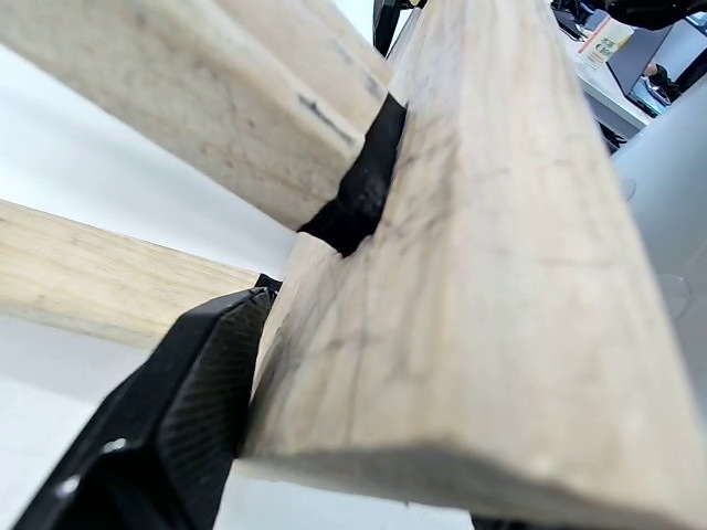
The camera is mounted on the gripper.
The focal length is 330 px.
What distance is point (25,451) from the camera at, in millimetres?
Its depth is about 108 millimetres.
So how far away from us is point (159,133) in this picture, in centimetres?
Around 5.0 centimetres.
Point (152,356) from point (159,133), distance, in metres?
Looks like 0.038 metres.
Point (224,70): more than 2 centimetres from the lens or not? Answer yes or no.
Yes
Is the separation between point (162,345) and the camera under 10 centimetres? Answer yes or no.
Yes
